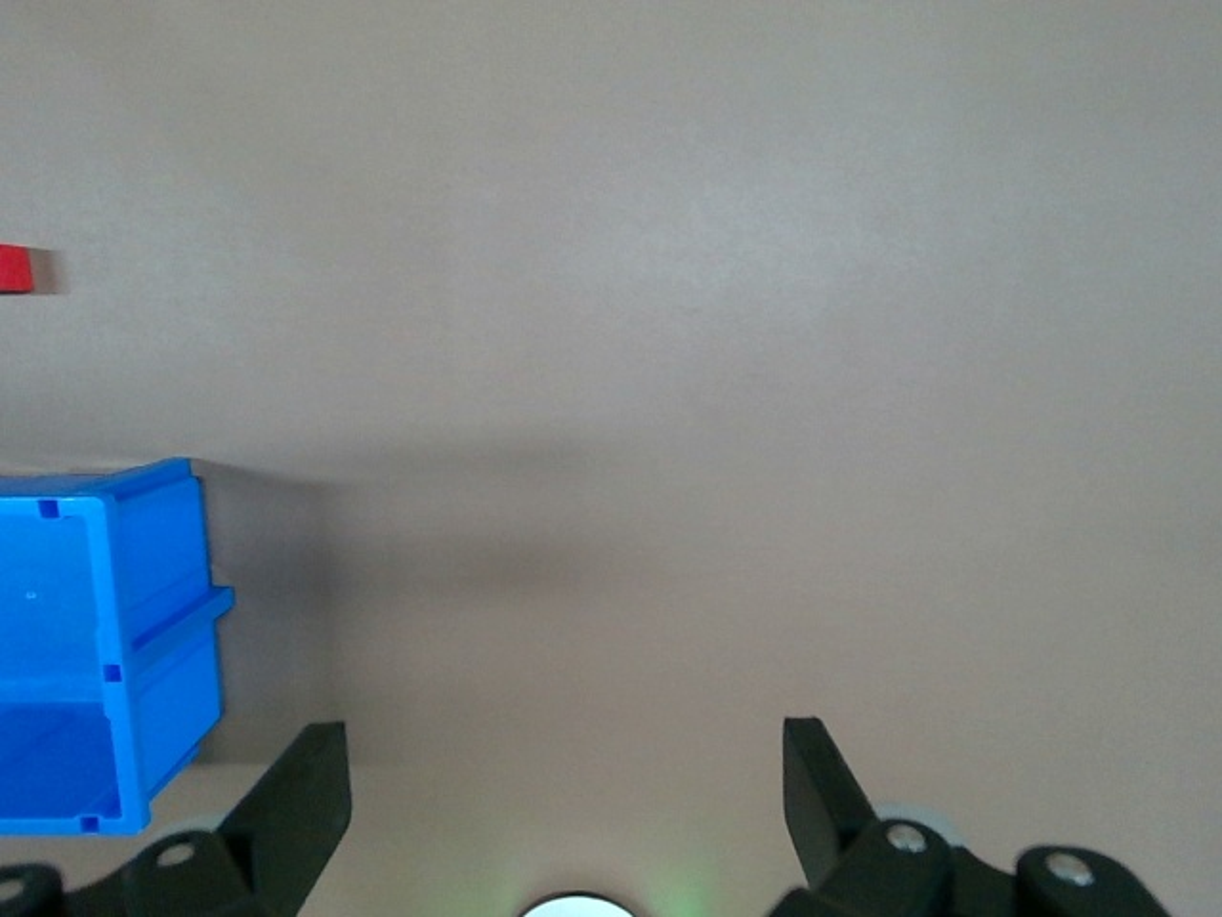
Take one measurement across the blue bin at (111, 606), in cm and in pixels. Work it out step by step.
Actual span ≈ 25.3 cm
Edge pixels: (116, 474), (116, 833)
Span in pixels = 833 - 474 = 359 px
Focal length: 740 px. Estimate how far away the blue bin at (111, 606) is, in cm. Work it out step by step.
Depth = focal length · actual span / span in pixels = 740 · 25.3 / 359 = 52.2 cm
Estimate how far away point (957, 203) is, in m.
0.588
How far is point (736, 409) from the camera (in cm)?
61.8
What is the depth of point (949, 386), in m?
0.614
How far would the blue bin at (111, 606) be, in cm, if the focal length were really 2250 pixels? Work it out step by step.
Depth = focal length · actual span / span in pixels = 2250 · 25.3 / 359 = 158.6 cm
